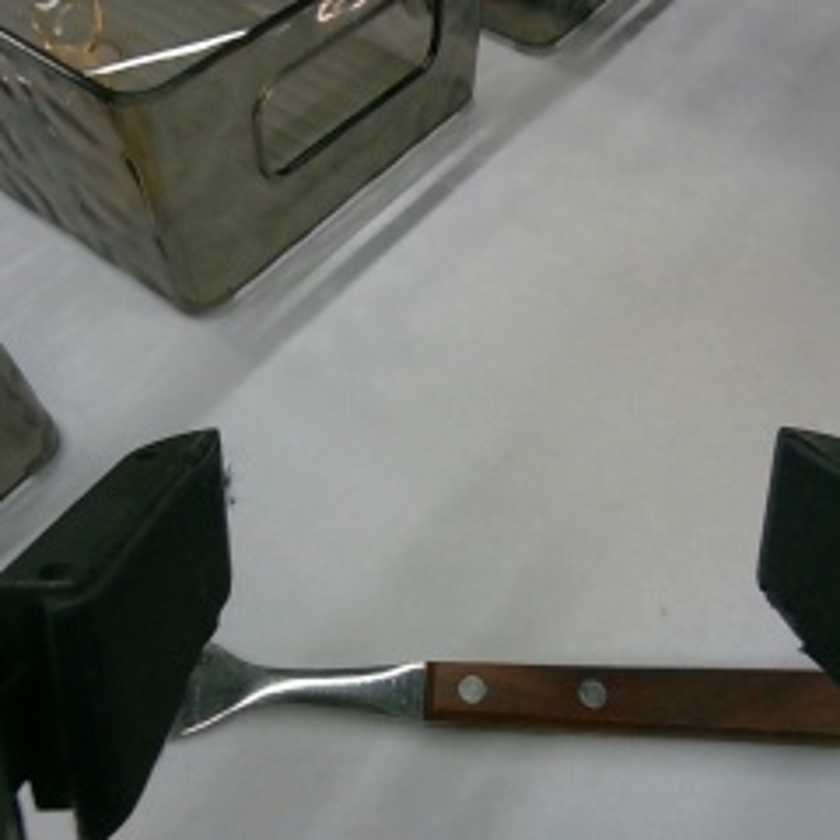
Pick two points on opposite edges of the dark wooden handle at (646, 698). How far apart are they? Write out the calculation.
Actual size ≈ 1.3 cm
Edge pixels: (645, 731), (648, 668)
Size in the image = sqrt((648 - 645)^2 + (731 - 668)^2) = 63 px
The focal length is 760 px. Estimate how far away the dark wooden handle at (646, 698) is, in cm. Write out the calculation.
Depth = focal length * actual size / size in the image = 760 * 1.3 / 63 = 15.7 cm
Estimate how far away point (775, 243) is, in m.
0.260
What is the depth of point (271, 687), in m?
0.169
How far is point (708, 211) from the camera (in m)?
0.267
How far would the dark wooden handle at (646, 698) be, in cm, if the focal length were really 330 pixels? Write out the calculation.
Depth = focal length * actual size / size in the image = 330 * 1.3 / 63 = 6.8 cm
